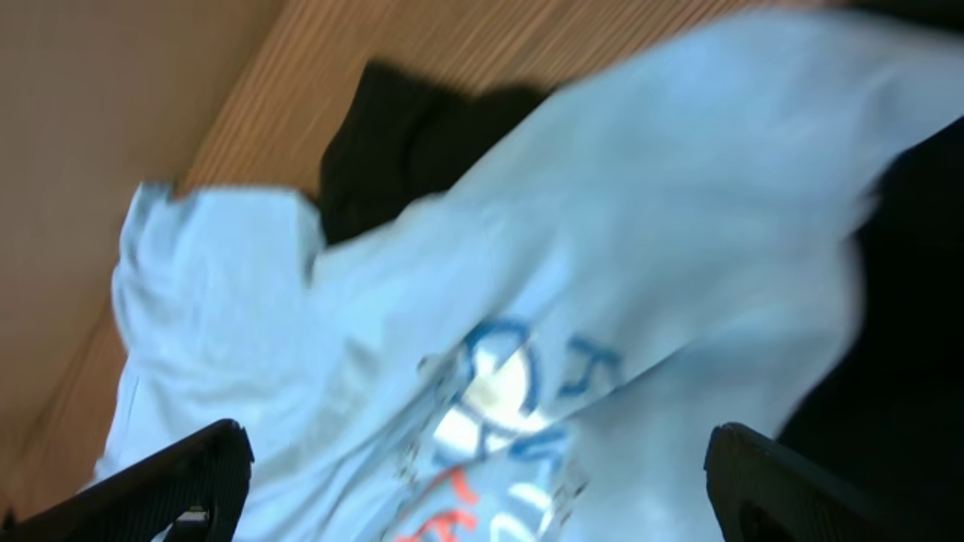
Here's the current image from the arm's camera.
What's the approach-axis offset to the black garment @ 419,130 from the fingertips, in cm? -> 20.6 cm
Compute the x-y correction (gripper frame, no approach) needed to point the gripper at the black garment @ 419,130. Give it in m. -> left by 0.034 m; up by 0.029 m
